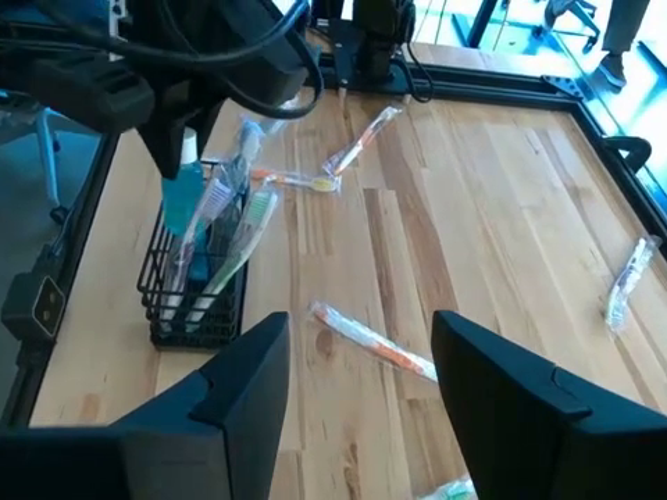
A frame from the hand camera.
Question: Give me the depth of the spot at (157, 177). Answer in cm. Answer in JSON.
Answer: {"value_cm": 54.6}

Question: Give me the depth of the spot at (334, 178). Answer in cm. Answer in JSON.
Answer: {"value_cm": 58.7}

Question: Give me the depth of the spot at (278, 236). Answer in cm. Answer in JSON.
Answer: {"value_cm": 52.0}

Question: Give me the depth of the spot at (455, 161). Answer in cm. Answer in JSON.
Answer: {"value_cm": 65.6}

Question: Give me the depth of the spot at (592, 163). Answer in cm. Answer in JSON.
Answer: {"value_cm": 71.1}

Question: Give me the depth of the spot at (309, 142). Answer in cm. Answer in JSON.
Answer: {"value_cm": 63.0}

